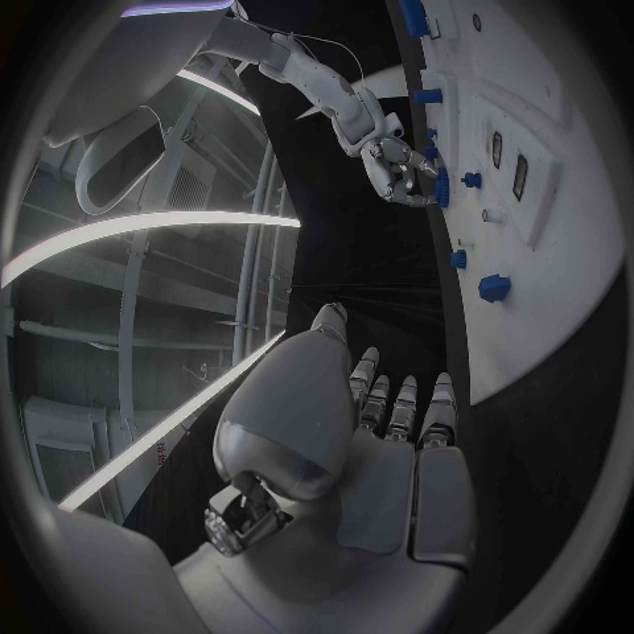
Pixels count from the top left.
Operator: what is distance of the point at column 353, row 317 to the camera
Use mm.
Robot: Around 1076 millimetres.
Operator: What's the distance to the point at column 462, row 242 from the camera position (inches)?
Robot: About 6.6 inches from the camera.
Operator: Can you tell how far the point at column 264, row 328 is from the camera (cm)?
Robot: Around 260.0 centimetres.
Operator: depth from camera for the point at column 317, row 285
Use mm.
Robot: I'd say 1384 millimetres.
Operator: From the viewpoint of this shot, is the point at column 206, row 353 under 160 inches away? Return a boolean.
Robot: True
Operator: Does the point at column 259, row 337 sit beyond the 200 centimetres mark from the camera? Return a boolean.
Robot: True
